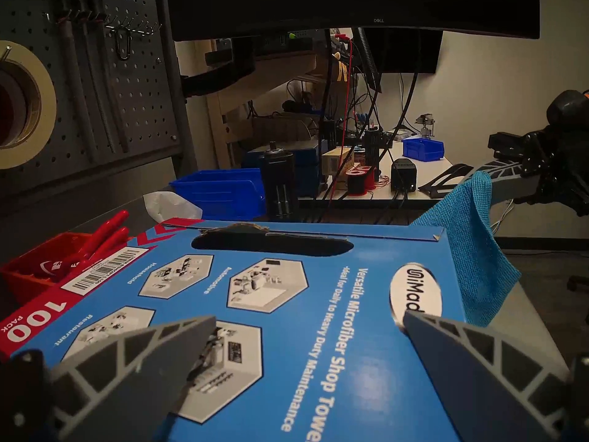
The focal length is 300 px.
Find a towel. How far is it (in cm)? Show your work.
Location: (486, 274)
Edge pixels: (447, 195), (506, 296)
Size in the image = √((506 - 447)² + (296 - 195)²) = 117 px
Physical size ≈ 11.1 cm
Distance = focal length · physical size / size in the image = 300 · 11.1 / 117 = 28.5 cm
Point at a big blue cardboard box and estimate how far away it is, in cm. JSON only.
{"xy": [313, 419], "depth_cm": 8.3}
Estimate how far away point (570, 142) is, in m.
0.257
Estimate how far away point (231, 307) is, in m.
0.134
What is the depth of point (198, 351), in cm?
9.8
